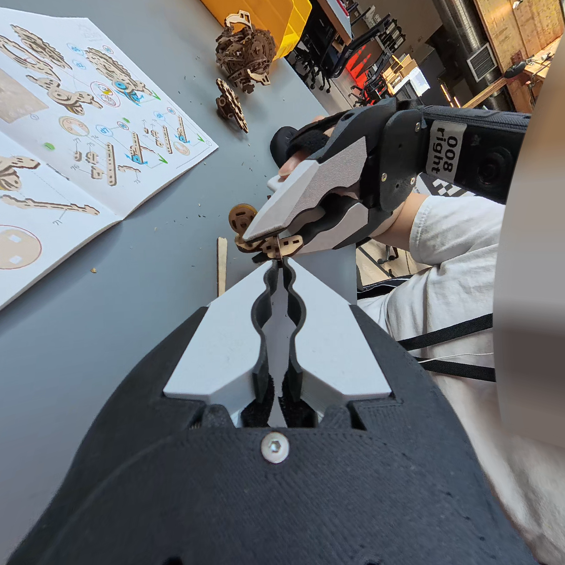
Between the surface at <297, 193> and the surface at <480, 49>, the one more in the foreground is the surface at <297, 193>.
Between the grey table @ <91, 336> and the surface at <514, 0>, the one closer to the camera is the grey table @ <91, 336>.
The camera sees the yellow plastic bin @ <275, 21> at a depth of 0.376 m.
